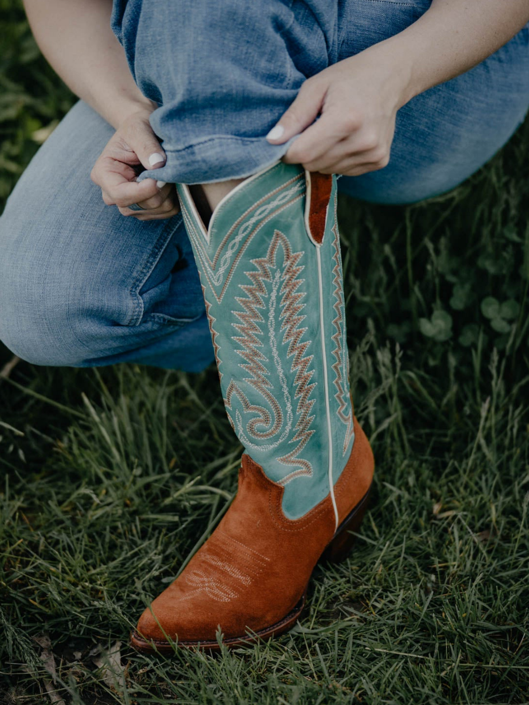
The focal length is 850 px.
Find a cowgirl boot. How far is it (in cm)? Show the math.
Pixel: (272, 412)
Edges: (247, 641), (293, 165)
Span in the image = sqrt((293 - 247)**2 + (641 - 165)**2) = 478 px
True span ~ 41.0 cm
Depth = focal length * true span / span in the image = 850 * 41.0 / 478 = 72.9 cm
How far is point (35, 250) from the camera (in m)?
0.783
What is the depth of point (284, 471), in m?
0.740
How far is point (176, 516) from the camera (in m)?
0.859
